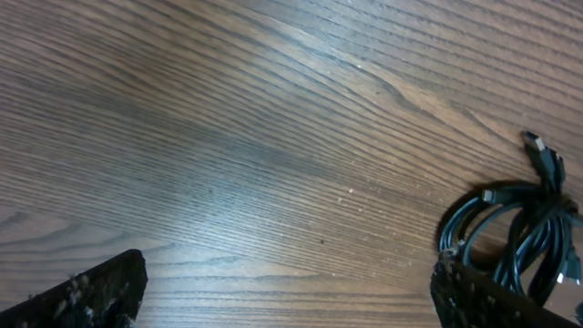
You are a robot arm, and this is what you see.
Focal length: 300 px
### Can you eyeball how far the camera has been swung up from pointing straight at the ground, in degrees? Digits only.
25

